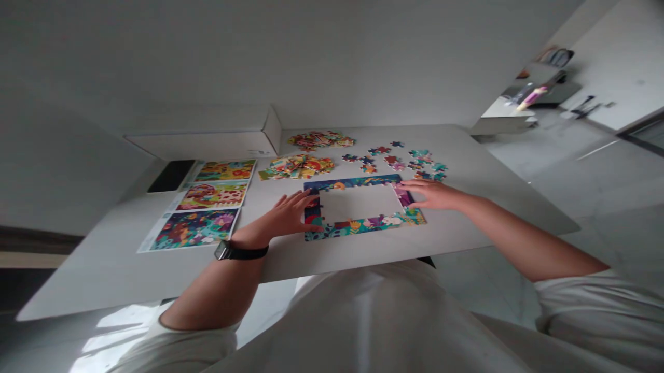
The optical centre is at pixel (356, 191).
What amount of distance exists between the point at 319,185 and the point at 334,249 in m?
0.250

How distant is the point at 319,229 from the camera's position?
0.405 meters

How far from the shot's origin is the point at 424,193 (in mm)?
408

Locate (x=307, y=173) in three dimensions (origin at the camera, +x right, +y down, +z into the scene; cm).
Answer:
(-16.0, -7.9, 53.1)

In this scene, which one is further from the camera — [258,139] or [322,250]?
[258,139]

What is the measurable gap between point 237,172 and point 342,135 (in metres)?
0.427

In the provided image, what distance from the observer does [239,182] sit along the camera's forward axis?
498 millimetres

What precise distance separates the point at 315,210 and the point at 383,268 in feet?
0.921

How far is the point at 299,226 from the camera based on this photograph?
0.371m

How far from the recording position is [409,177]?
551mm

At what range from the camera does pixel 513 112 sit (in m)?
1.671

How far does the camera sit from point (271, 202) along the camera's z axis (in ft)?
1.497

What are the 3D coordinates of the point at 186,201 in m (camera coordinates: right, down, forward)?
(-0.477, 0.037, 0.456)

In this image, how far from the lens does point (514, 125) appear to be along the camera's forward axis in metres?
1.966

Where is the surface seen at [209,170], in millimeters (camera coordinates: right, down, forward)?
(-473, -88, 525)

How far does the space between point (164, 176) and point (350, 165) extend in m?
0.619

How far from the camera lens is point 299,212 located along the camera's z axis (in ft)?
1.247

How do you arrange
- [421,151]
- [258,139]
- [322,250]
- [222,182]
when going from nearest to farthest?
[322,250] → [222,182] → [421,151] → [258,139]

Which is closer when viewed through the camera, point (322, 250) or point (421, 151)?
point (322, 250)

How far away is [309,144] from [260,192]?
0.996 feet

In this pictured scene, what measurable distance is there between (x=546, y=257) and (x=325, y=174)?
0.548 metres

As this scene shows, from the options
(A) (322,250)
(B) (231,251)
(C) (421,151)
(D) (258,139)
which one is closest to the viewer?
(B) (231,251)
